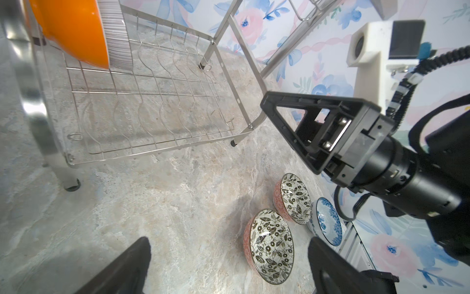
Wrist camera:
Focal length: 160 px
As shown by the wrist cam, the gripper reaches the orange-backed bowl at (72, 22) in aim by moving up.
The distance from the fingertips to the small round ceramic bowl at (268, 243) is 0.309 m.
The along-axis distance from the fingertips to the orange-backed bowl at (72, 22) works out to 0.163 m.
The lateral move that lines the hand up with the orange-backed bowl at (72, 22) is 0.173 m left.
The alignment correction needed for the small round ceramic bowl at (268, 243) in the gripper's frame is 0.083 m right and 0.241 m down.
